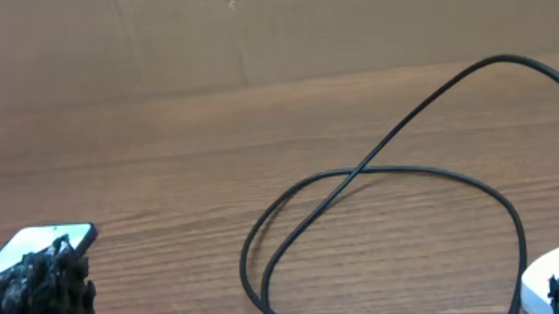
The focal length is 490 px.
- how far away is the phone from the camera in this shot
Tell me briefly.
- About 41 cm from the camera.
- How far must the arm move sideways so the gripper is aligned with the phone? Tell me briefly.
- Close to 26 cm to the left.
